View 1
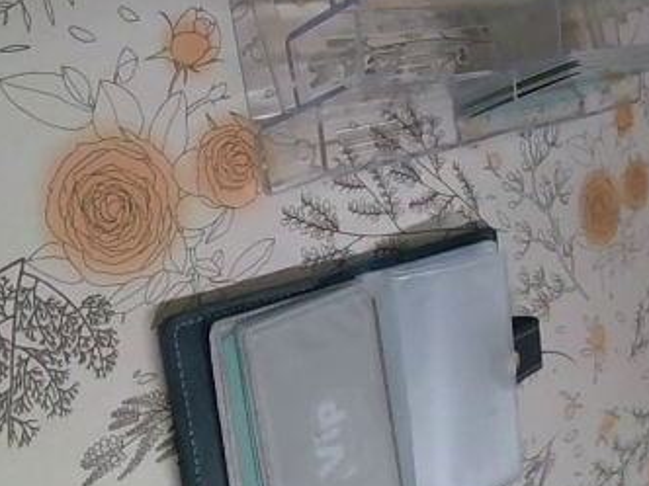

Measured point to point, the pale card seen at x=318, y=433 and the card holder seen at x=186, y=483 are 46 millimetres apart.
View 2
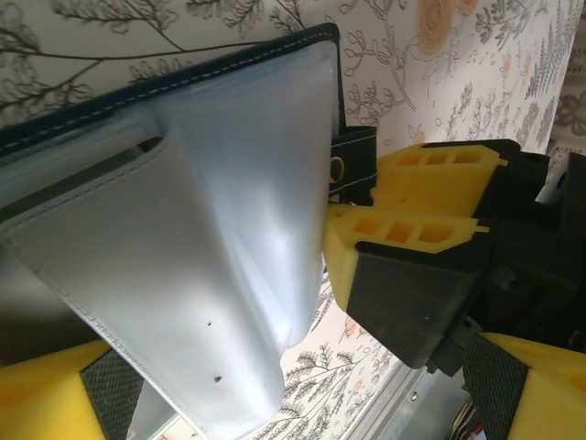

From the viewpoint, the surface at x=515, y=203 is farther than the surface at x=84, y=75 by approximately 53 millimetres.
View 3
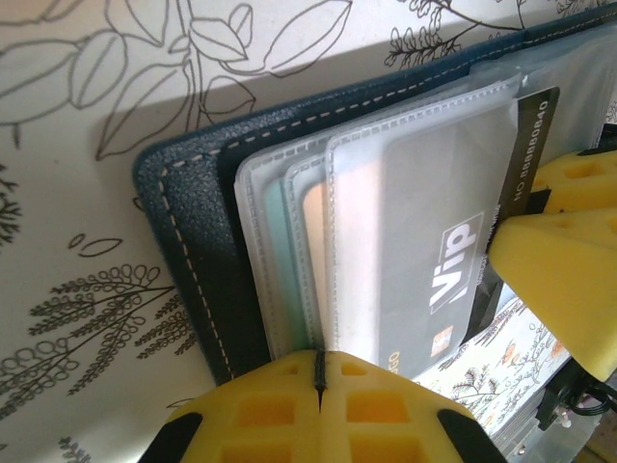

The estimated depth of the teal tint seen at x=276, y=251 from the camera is 69 millimetres.
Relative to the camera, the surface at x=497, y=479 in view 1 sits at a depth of 296 millimetres.
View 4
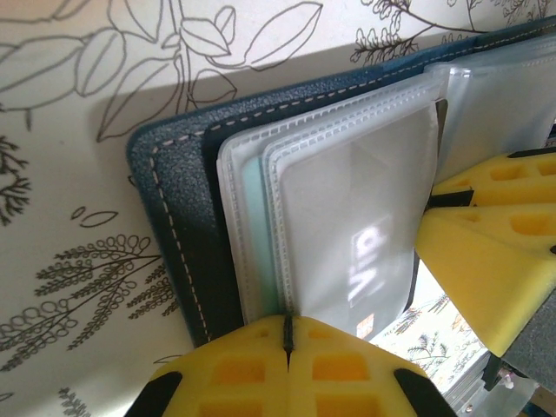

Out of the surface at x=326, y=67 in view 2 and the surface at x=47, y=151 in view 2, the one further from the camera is the surface at x=326, y=67 in view 2.
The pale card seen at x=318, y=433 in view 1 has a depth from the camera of 249 millimetres.
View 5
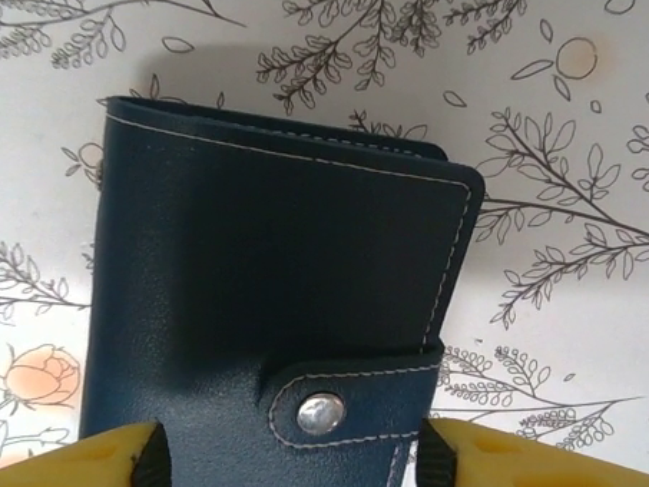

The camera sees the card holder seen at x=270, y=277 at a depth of 104 millimetres.
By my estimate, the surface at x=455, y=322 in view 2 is 111 millimetres from the camera.
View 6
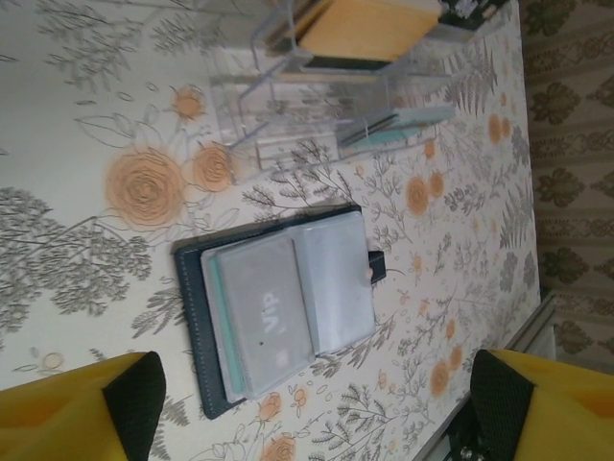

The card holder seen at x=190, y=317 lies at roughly 207 millimetres from the camera.
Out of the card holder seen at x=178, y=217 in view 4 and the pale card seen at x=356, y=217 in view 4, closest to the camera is the card holder.
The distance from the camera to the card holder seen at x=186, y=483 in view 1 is 225 millimetres.
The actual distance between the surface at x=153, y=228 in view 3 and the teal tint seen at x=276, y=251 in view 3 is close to 21 millimetres.
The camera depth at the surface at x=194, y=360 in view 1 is 224 millimetres.
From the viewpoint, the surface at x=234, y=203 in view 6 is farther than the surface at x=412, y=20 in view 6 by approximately 35 millimetres.
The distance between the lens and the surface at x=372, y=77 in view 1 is 275 millimetres.
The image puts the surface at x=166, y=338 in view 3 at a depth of 74 millimetres.
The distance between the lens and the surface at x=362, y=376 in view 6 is 317 millimetres.
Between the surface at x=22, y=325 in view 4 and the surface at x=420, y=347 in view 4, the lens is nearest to the surface at x=22, y=325 in view 4.
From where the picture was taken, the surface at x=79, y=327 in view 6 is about 175 millimetres away.
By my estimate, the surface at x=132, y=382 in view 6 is 80 millimetres from the camera.
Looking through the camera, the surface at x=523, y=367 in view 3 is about 246 millimetres away.
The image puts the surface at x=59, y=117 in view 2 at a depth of 78 millimetres.
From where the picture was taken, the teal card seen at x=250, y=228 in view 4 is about 70 millimetres away.
